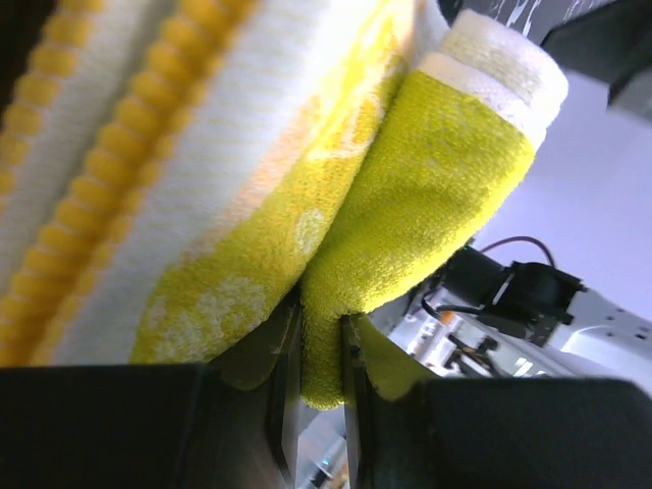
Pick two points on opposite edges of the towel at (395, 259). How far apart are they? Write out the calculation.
Real size ≈ 12.4 cm
Edge pixels: (319, 408), (514, 31)
Size in pixels = √((514 - 319)² + (408 - 31)²) = 424 px
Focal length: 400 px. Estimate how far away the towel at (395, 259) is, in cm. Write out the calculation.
Depth = focal length × real size / size in pixels = 400 × 12.4 / 424 = 11.7 cm
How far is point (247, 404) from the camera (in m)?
0.048
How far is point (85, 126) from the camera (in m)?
0.062
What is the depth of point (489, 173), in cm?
11.0
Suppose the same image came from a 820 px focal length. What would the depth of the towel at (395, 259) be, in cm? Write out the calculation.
Depth = focal length × real size / size in pixels = 820 × 12.4 / 424 = 24.0 cm
